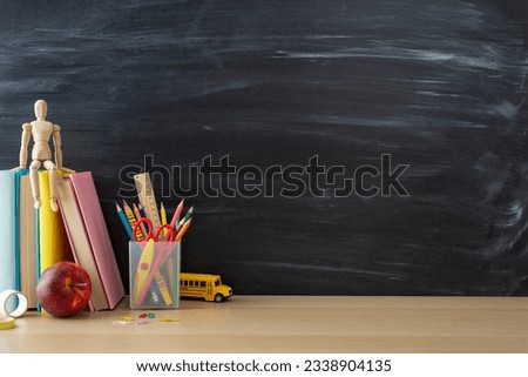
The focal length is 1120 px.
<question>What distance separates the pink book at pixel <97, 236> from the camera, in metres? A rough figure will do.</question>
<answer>1.67</answer>
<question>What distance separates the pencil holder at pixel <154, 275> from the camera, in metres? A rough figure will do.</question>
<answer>1.66</answer>
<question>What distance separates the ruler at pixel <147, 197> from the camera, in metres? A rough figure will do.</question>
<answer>1.73</answer>
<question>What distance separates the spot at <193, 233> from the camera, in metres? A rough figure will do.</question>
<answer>1.78</answer>
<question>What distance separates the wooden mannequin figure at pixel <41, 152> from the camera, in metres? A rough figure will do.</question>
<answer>1.65</answer>
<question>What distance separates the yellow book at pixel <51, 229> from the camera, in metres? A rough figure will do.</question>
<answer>1.64</answer>
